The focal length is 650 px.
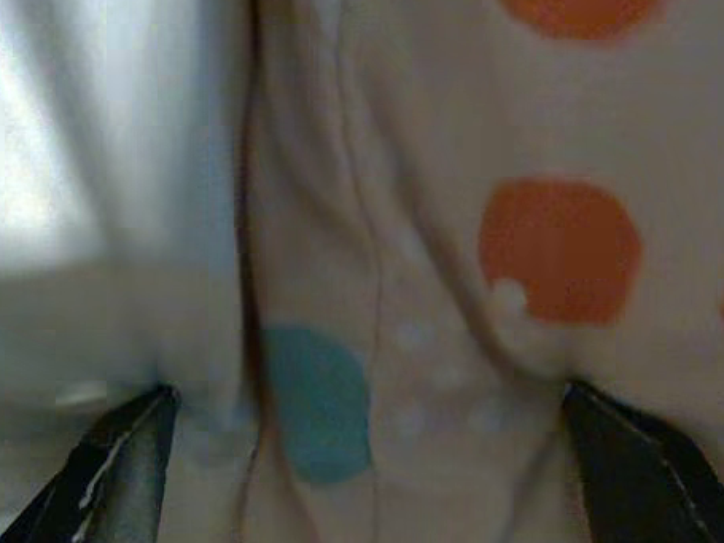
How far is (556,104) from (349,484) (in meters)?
0.067

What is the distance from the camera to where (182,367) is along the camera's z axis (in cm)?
9.5

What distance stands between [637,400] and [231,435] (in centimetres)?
6.4

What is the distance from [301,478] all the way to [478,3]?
7.9 cm

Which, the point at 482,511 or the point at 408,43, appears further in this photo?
the point at 482,511

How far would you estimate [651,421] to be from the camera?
0.090 meters

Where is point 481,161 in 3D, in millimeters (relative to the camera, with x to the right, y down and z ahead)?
(15, -14, 84)

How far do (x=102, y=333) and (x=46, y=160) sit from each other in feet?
0.079

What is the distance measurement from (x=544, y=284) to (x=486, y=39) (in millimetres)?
39

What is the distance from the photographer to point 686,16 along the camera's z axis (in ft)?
0.221

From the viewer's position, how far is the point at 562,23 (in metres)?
0.070

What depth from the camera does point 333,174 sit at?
82mm

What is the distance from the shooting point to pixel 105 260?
8.1 cm

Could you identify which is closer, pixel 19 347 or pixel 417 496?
pixel 19 347

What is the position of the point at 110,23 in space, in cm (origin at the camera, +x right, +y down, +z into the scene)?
(-2.8, -2.7, 7.0)

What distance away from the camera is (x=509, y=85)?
76 millimetres

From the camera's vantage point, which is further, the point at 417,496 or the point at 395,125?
the point at 417,496

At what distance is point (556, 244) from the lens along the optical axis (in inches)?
3.62

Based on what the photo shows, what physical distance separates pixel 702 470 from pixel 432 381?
0.120ft

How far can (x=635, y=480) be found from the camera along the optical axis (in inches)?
3.35

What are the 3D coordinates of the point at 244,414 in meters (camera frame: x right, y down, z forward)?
(-0.020, 0.025, 0.108)
